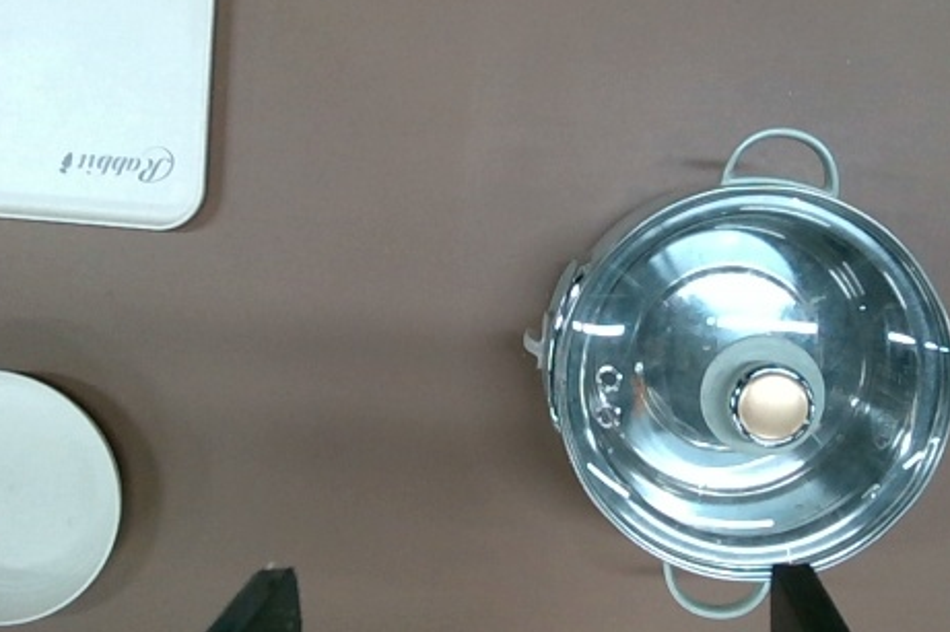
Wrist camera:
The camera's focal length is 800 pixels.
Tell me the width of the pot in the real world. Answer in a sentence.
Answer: Side to side, the width of the pot is about 9.5 inches.
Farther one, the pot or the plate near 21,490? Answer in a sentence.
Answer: Of the pot and the plate near 21,490, the camera is farther from the plate.
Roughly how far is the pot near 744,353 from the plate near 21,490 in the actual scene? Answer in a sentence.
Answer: The pot near 744,353 and the plate near 21,490 sit about 22.6 inches from each other.
